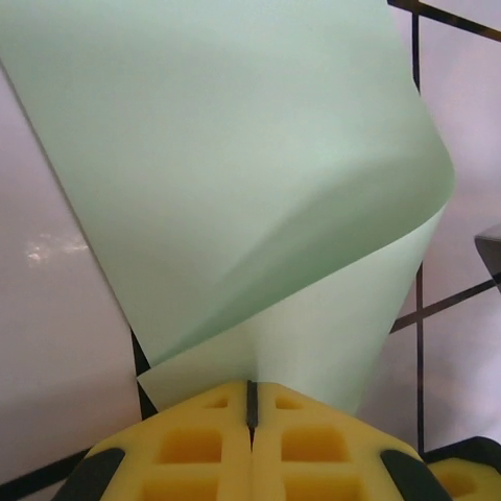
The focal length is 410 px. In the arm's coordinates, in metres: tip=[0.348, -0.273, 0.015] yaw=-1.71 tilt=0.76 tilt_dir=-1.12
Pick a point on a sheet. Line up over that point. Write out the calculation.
Sheet: at (227, 158)
Going straight down, the gripper lands at: (237, 395)
Error right in the picture: about -0.005 m
Error up in the picture: about 0.055 m
Picture right, in the arm's axes = (cos(yaw), sin(yaw)) = (cos(-1.71), sin(-1.71)) = (-0.139, -0.990)
Picture up, in the arm's axes = (-sin(yaw), cos(yaw)) = (0.990, -0.139)
Move = error right * picture right + error up * picture up = -0.005 * (-0.139, -0.990) + 0.055 * (0.990, -0.139) = (0.055, -0.003) m
Target = tip + move = (0.348, -0.273) + (0.055, -0.003) = (0.403, -0.276) m
Length of the move = sqrt(0.055^2 + (-0.003)^2) = 0.055 m
Lined up before moving (within 0.02 m)? 0.055 >= 0.02, so no
